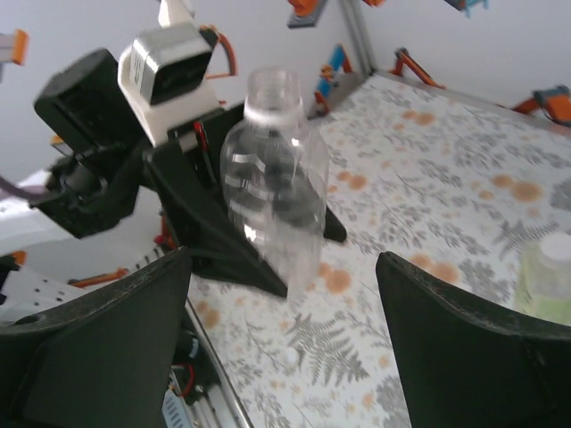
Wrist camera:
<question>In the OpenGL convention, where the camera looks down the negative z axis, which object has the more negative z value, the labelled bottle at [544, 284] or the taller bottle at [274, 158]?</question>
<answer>The labelled bottle.</answer>
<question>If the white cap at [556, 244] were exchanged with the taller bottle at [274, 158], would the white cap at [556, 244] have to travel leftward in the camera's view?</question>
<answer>Yes.</answer>
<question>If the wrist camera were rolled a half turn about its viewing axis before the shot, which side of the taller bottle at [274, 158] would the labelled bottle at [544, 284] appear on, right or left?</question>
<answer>Left.</answer>
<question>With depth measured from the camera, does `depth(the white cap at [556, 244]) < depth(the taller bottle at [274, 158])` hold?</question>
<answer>No.</answer>
